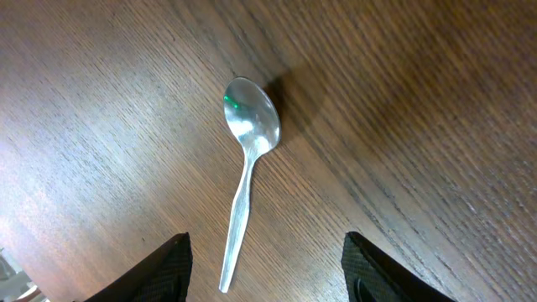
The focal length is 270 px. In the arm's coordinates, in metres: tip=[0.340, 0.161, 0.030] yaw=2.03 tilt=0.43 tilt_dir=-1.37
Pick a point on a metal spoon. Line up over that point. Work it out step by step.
Metal spoon: pixel (252, 118)
Where the gripper would land: (300, 198)
Gap right in the image ≈ -0.016 m
Gap up in the image ≈ 0.039 m
Image right, in the arm's axes = (cos(yaw), sin(yaw)) = (cos(2.03), sin(2.03)) = (-0.443, 0.896)
Image up, in the arm's axes = (-sin(yaw), cos(yaw)) = (-0.896, -0.443)
Move = gap right × image right + gap up × image up = -0.016 × (-0.443, 0.896) + 0.039 × (-0.896, -0.443) = (-0.028, -0.032) m
Target = tip + move = (0.340, 0.161) + (-0.028, -0.032) = (0.312, 0.129) m
Distance to move = √((-0.028)² + (-0.032)²) = 0.043 m
Already lined up (within 0.02 m)? 0.043 ≥ 0.02, so no
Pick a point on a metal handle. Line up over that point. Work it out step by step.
Metal handle: pixel (241, 200)
Where the gripper would land: (300, 198)
Gap right in the image ≈ -0.031 m
Gap up in the image ≈ -0.009 m
Image right, in the arm's axes = (cos(yaw), sin(yaw)) = (cos(2.03), sin(2.03)) = (-0.443, 0.896)
Image up, in the arm's axes = (-sin(yaw), cos(yaw)) = (-0.896, -0.443)
Move = gap right × image right + gap up × image up = -0.031 × (-0.443, 0.896) + (-0.009) × (-0.896, -0.443) = (0.022, -0.024) m
Target = tip + move = (0.340, 0.161) + (0.022, -0.024) = (0.362, 0.137) m
Distance to move = √(0.022² + (-0.024)²) = 0.033 m
Already lined up (within 0.02 m)? 0.033 ≥ 0.02, so no
